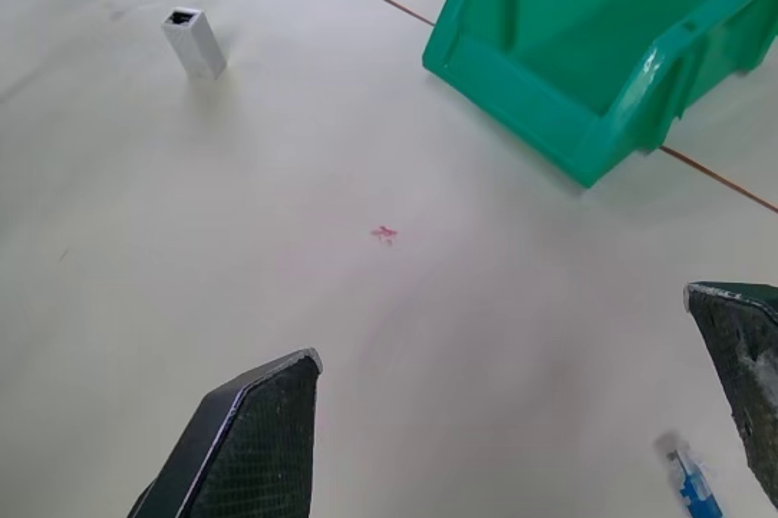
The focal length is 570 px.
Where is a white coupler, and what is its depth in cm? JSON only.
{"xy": [194, 40], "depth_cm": 30.5}
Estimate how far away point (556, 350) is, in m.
0.244
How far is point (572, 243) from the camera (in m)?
0.267
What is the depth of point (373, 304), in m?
0.252
